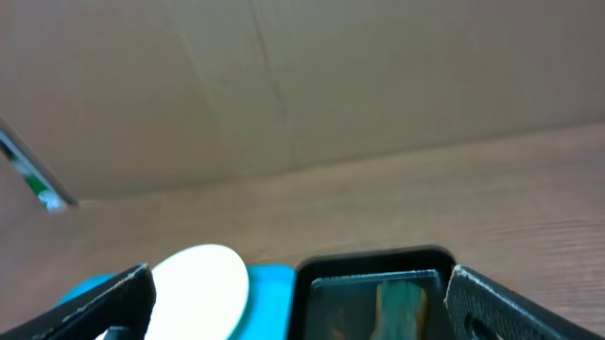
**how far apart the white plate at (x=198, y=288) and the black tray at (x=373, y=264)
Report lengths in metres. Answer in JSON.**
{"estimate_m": 0.258}

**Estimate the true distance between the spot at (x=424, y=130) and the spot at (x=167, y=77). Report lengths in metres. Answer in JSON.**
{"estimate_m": 0.541}

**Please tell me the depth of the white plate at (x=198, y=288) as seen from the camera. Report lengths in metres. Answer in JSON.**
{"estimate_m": 0.453}

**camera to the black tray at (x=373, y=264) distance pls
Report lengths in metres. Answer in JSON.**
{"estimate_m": 0.384}

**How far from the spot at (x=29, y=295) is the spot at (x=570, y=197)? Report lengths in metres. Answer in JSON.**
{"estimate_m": 0.910}

